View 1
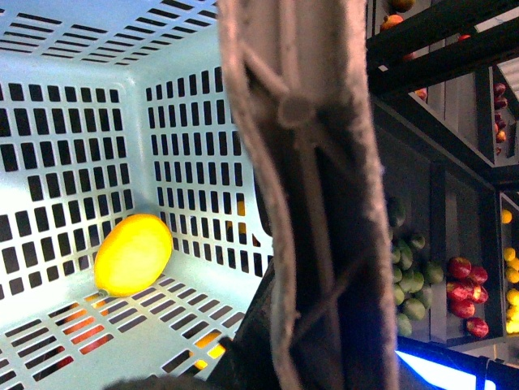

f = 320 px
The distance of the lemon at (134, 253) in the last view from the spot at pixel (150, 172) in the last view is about 3.4 inches.
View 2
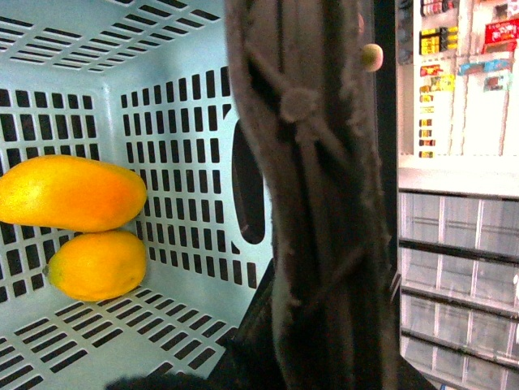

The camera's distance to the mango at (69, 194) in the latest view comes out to 9.0 inches.
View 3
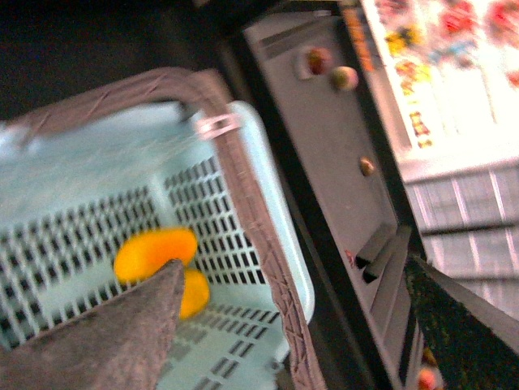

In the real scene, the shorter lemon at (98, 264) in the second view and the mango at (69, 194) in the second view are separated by 2.3 inches, point to point.
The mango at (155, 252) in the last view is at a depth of 16.2 inches.
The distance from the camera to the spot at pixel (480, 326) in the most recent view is 2.7 inches.
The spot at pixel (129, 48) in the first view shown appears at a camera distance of 9.9 inches.
